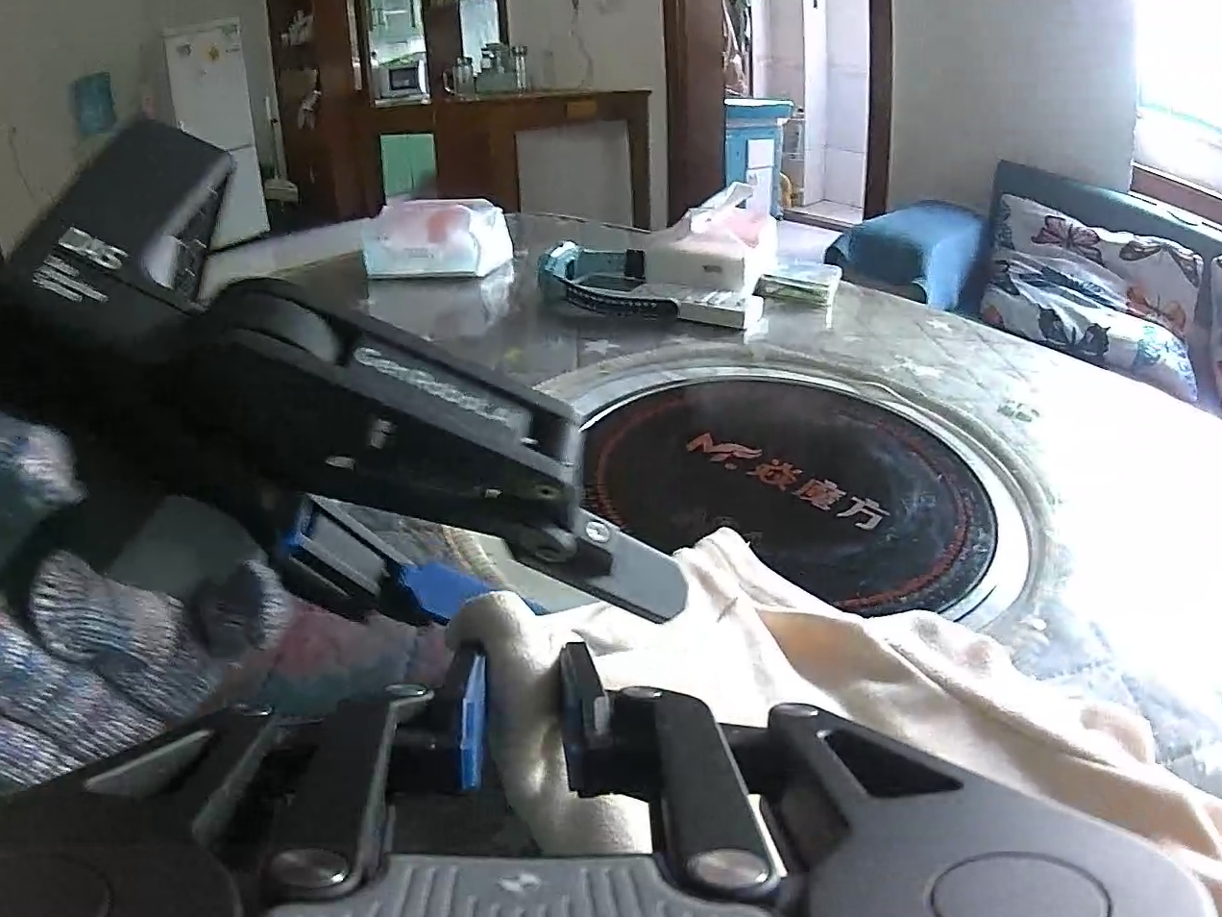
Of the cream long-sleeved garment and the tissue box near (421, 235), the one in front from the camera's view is the cream long-sleeved garment.
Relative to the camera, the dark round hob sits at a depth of thirteen inches.
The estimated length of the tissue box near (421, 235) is five inches.
